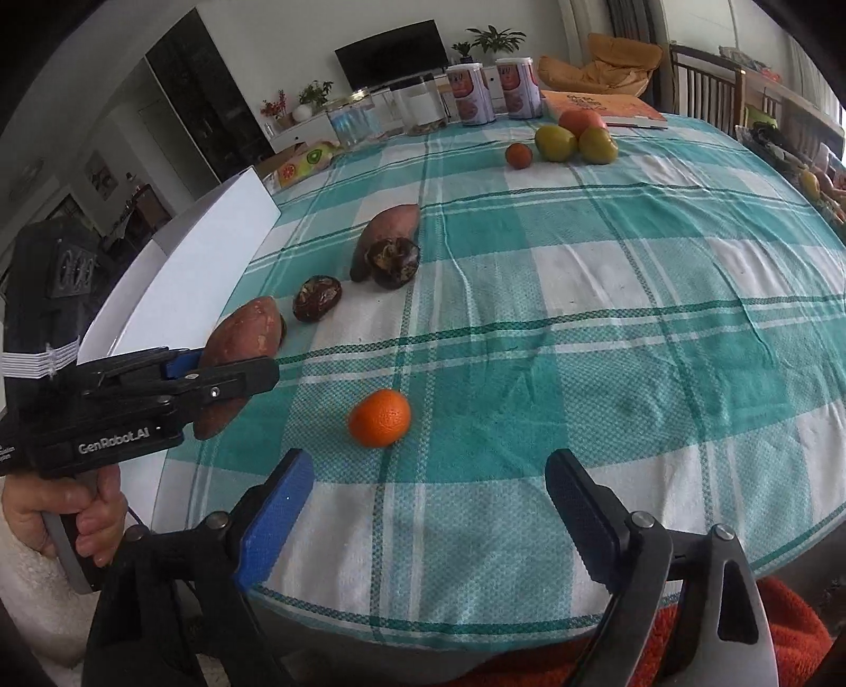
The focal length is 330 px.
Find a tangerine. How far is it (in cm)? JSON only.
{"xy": [380, 420], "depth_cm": 16.1}
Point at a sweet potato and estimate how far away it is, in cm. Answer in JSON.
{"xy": [254, 330], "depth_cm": 15.0}
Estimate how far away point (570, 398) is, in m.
0.164
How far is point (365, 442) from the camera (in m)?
0.167
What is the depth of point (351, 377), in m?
0.215
